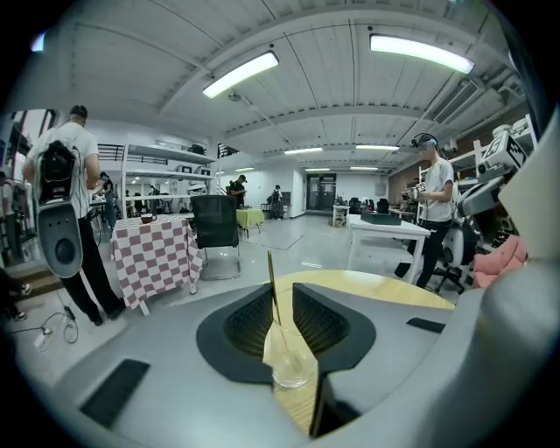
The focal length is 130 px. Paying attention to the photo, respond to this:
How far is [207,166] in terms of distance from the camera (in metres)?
3.16

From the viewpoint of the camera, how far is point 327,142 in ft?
13.35

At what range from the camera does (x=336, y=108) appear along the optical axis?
216.7 centimetres

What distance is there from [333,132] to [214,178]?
3582 mm

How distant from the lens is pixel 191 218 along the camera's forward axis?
2.65 metres

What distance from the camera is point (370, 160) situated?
5.11m

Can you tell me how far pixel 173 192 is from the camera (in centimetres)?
580.0

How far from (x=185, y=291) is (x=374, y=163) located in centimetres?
738.8

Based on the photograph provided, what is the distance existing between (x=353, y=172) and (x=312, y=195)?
2180mm

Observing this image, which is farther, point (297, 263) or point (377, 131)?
point (377, 131)

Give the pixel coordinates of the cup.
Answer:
(293,372)

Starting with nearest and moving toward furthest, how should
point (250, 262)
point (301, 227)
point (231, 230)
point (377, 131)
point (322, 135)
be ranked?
point (231, 230) → point (250, 262) → point (377, 131) → point (322, 135) → point (301, 227)

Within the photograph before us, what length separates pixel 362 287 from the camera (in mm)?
337

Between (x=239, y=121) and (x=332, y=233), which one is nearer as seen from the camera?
(x=239, y=121)

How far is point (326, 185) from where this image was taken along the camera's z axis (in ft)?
19.23

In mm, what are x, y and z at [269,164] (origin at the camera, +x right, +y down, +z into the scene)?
(-567, -2628, 5774)

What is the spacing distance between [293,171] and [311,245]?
370.5 cm

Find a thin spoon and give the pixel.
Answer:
[272, 290]

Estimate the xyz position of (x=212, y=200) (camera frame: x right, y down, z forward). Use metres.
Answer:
(-0.732, -0.215, 1.297)
